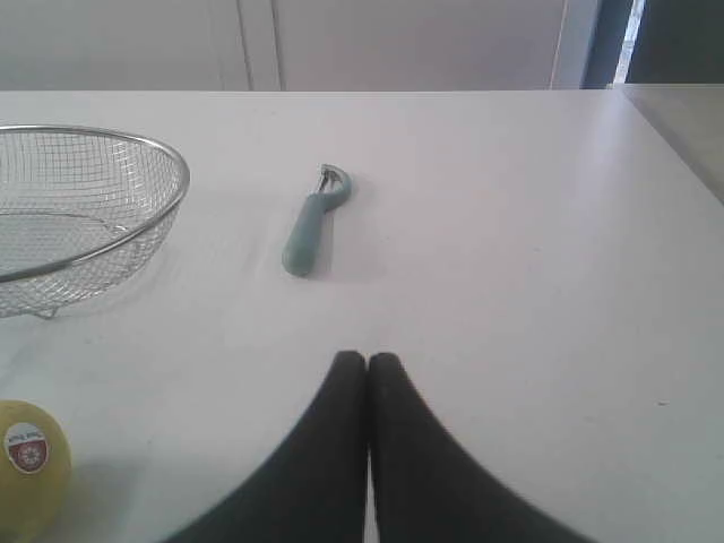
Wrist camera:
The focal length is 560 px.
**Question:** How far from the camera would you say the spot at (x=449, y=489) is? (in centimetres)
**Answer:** 6.9

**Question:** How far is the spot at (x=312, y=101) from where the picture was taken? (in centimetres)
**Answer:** 68.4

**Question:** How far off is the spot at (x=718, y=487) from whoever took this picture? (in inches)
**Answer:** 10.7

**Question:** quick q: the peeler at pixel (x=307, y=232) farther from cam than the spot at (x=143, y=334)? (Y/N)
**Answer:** Y.

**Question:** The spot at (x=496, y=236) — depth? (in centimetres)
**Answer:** 44.4

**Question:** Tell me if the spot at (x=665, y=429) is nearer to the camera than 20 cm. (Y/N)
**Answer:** N.

